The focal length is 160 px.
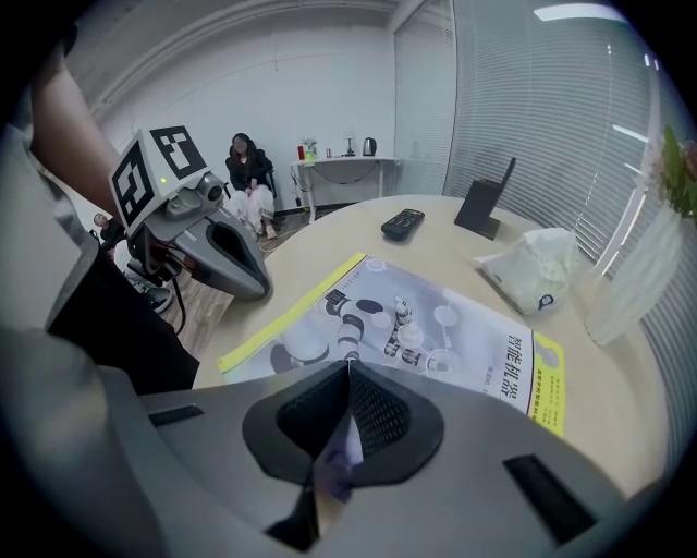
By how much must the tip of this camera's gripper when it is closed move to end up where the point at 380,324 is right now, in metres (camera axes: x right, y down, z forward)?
(0.032, -0.018, 0.024)

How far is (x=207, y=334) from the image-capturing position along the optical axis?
0.94m

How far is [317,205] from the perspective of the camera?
87.69 inches

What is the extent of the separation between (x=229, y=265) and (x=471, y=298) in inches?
10.27

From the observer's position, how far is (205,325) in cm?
99.5

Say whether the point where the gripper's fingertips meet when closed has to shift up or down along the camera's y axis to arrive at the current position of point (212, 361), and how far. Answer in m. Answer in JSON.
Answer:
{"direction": "down", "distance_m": 0.022}

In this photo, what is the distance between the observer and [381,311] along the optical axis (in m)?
0.14

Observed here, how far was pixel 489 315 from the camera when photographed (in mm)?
126

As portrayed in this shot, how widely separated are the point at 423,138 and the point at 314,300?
5.658ft

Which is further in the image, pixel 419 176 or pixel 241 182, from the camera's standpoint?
pixel 241 182

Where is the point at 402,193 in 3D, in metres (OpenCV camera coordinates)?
(0.613, -1.017, 1.734)

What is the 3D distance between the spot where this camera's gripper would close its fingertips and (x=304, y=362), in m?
0.03

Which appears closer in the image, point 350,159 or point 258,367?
point 258,367

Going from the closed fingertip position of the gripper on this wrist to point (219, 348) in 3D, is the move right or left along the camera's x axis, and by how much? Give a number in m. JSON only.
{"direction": "left", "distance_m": 0.120}

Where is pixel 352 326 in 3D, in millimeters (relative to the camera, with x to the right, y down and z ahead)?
(2, 37, 131)

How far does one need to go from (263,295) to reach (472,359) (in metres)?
0.21

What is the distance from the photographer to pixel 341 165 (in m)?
1.82

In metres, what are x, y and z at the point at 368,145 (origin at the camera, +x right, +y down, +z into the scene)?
(0.221, -1.566, 1.585)

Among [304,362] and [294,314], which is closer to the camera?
[304,362]

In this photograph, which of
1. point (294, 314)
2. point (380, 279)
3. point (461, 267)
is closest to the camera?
point (294, 314)

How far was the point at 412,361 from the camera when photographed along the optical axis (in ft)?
0.35

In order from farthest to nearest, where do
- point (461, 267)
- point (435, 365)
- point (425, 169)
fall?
point (425, 169) > point (461, 267) > point (435, 365)

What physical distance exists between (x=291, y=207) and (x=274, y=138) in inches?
36.55

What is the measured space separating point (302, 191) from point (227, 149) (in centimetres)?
111.0

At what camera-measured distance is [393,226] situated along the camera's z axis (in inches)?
9.97

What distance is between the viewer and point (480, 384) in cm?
8.7

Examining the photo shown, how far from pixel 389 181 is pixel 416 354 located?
2372 millimetres
